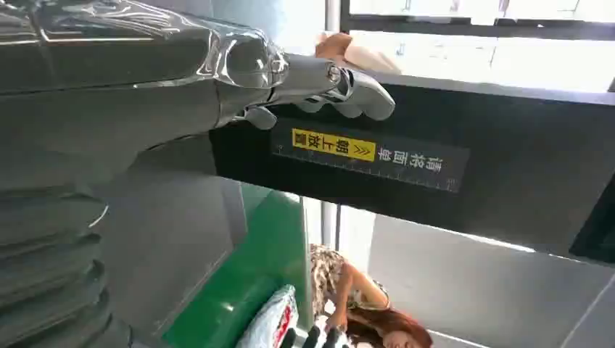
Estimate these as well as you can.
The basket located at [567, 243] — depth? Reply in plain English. The camera can't see the basket from here.
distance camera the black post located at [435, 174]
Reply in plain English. The scene depth at the black post located at [435, 174] is 30.3 cm.
